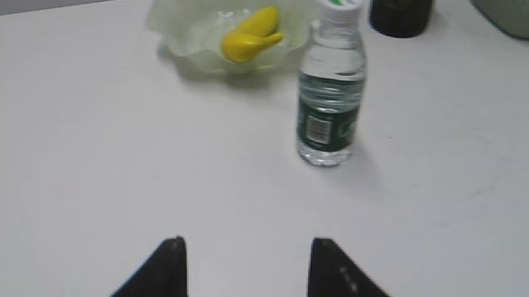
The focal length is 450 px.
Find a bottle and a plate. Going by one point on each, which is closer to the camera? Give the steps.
Bottle: at (330, 94), depth ≈ 38.5 cm
Plate: at (183, 11), depth ≈ 61.0 cm
Depths: 38.5 < 61.0
Answer: bottle
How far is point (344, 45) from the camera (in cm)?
35.8
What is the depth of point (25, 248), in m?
0.406
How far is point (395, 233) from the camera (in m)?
0.403
